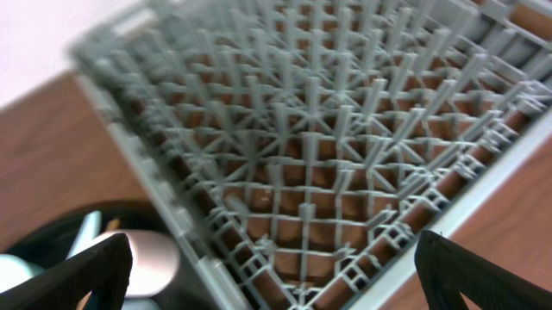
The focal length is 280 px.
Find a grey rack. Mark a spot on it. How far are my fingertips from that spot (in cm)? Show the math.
Where the fingertips would meet: at (273, 256), depth ≈ 9.5 cm
Grey rack: at (313, 119), depth ≈ 39.0 cm
Forward = object depth − fingertip depth = 39.0 − 9.5 = 29.5 cm
Right of the fingertips ≈ 5.6 cm
Down from the fingertips ≈ -8.3 cm
Straight-line distance = √(forward² + right² + down²) = √(29.5² + 5.6² + (-8.3)²) = 31.2 cm
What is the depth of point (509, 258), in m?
0.316
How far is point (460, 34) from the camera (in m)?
0.411
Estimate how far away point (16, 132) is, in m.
0.450
